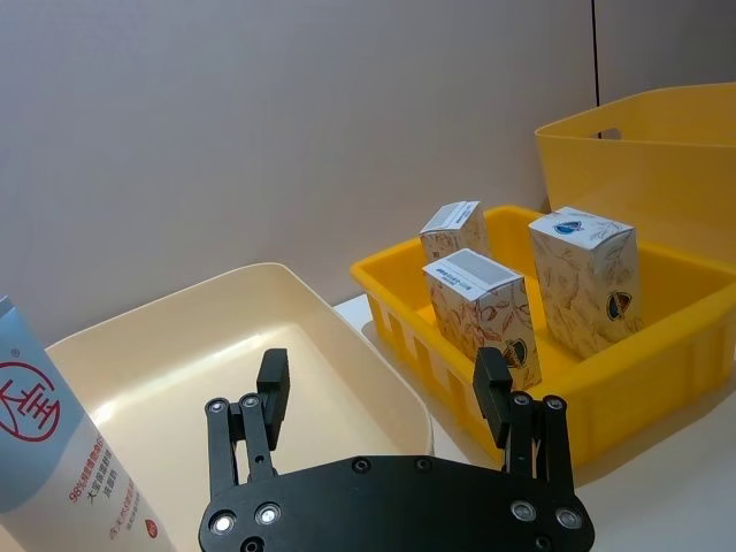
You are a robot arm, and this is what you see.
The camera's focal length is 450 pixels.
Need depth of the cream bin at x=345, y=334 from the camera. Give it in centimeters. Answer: Estimated at 31.3 cm.
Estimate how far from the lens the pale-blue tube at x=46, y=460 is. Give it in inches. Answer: Close to 7.4 in.
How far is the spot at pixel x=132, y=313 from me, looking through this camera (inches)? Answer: Close to 17.0 in.
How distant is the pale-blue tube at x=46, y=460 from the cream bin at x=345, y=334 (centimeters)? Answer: Estimated: 17.7 cm.
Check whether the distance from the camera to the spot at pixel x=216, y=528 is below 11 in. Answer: yes
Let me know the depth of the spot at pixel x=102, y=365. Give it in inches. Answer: That's 16.8 in.
